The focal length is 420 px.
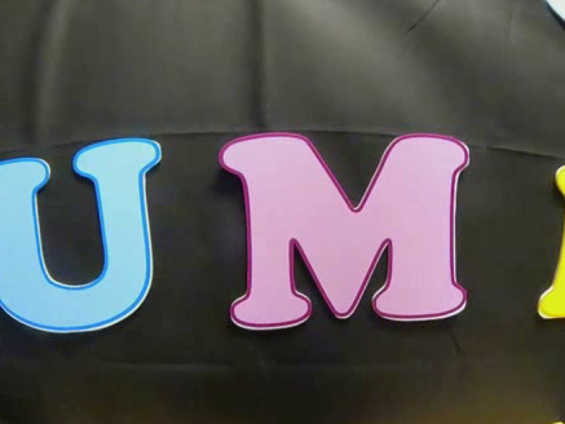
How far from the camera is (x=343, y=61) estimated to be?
597 mm

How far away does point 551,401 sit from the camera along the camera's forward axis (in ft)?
2.049

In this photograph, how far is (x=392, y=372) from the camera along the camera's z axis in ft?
1.988

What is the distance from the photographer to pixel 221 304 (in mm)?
589

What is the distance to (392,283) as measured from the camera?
0.586 meters

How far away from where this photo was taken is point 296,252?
23.19 inches

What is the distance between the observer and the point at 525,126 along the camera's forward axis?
0.609 m

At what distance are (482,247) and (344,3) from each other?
497mm

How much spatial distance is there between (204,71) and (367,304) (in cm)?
46.5

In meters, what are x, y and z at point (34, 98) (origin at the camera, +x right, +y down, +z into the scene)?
(-0.385, -0.234, 0.564)

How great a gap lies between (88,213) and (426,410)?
2.204ft

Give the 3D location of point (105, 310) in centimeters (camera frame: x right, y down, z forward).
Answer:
(-27.0, 16.1, 57.0)

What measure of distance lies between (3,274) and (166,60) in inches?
18.04

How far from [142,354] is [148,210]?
0.260 m

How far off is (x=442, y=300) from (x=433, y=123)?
0.308m

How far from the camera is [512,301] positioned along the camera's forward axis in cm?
60.3

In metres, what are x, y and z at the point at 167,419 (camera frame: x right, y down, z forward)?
(-0.202, 0.404, 0.615)

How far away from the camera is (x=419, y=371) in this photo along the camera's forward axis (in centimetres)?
60.8
